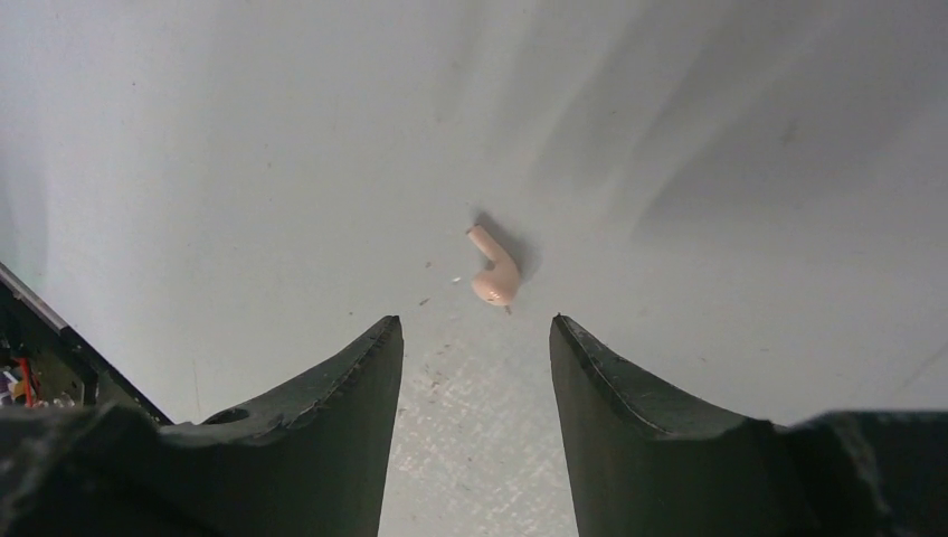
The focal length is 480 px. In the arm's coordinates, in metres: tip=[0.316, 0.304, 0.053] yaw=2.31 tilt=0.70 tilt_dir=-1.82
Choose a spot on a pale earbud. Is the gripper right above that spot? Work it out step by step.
Pale earbud: pixel (495, 284)
Where the gripper would land: (518, 288)
Gap right in the image ≈ -0.008 m
Gap up in the image ≈ 0.002 m
Image right, in the arm's axes = (cos(yaw), sin(yaw)) = (cos(2.31), sin(2.31)) = (-0.674, 0.739)
Image up, in the arm's axes = (-sin(yaw), cos(yaw)) = (-0.739, -0.674)
Move = gap right · image right + gap up · image up = -0.008 · (-0.674, 0.739) + 0.002 · (-0.739, -0.674) = (0.004, -0.007) m
Goal = tip + move = (0.316, 0.304) + (0.004, -0.007) = (0.320, 0.297) m
Length of the move = √(0.004² + (-0.007)²) = 0.008 m
Lined up (within 0.02 m)? 0.008 < 0.02, so yes
